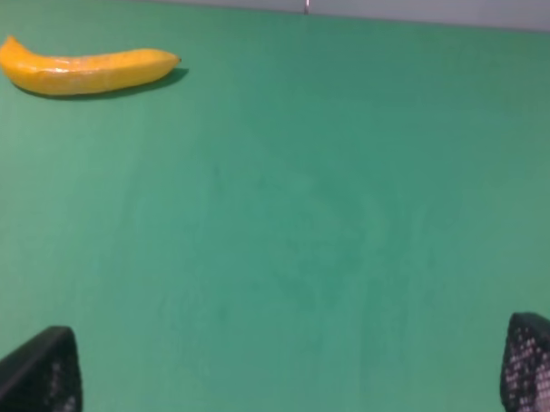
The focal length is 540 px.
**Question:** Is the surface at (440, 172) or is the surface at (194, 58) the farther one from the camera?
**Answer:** The surface at (194, 58)

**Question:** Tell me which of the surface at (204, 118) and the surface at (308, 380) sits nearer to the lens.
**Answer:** The surface at (308, 380)

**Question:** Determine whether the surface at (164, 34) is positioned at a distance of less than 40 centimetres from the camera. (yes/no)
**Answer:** No

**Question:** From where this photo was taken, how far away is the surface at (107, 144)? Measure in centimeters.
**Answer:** 51.4 centimetres

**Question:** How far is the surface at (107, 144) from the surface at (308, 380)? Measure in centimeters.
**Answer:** 29.2 centimetres

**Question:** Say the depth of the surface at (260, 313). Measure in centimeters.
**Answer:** 39.4 centimetres

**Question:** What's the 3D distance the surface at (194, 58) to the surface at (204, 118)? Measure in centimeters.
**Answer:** 10.5 centimetres

